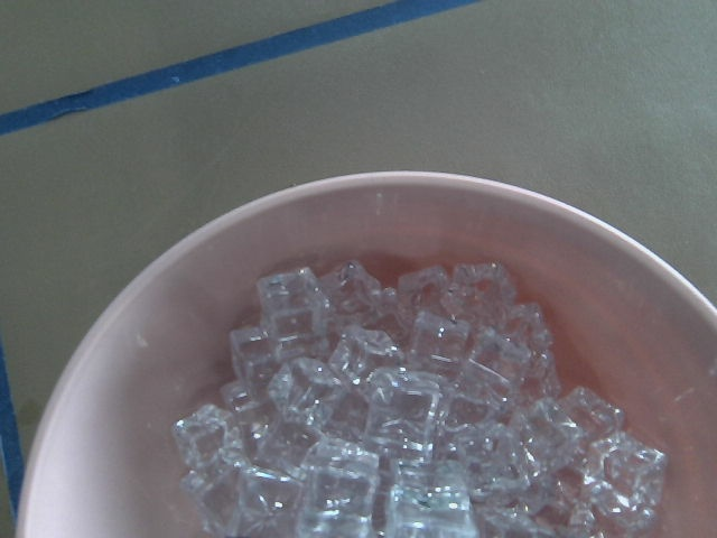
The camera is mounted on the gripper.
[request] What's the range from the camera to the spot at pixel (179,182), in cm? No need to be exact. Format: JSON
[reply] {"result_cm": 24}
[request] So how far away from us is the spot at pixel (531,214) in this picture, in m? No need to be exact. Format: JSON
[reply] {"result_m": 0.13}
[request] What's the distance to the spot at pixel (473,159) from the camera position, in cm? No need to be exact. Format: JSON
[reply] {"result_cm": 23}
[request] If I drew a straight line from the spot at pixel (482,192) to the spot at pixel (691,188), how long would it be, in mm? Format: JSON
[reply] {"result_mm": 144}
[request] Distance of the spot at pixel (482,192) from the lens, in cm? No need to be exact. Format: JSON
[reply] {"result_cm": 13}
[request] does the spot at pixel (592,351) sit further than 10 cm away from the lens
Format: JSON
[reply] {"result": true}
